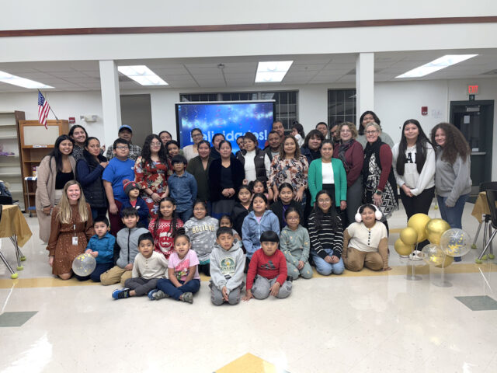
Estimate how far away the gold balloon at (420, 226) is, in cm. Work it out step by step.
Edge pixels: (419, 213), (419, 242)
Real span ≈ 27.9 cm
Span in the image = 242 - 213 = 29 px
Focal length ≈ 360 px
Distance from the camera = focal length × real span / span in the image = 360 × 27.9 / 29 = 346.3 cm
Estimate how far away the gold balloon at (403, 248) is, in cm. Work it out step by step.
Edge pixels: (394, 242), (411, 252)
Real span ≈ 18.8 cm
Span in the image = √((411 - 394)² + (252 - 242)²) = 20 px
Distance from the camera = focal length × real span / span in the image = 360 × 18.8 / 20 = 338.4 cm
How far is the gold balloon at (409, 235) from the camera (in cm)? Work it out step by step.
Edge pixels: (399, 236), (417, 236)
Real span ≈ 17.1 cm
Span in the image = 417 - 399 = 18 px
Distance from the camera = focal length × real span / span in the image = 360 × 17.1 / 18 = 342.0 cm
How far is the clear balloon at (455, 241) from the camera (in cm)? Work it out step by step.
Edge pixels: (439, 243), (471, 243)
Real span ≈ 27.0 cm
Span in the image = 471 - 439 = 32 px
Distance from the camera = focal length × real span / span in the image = 360 × 27.0 / 32 = 303.8 cm
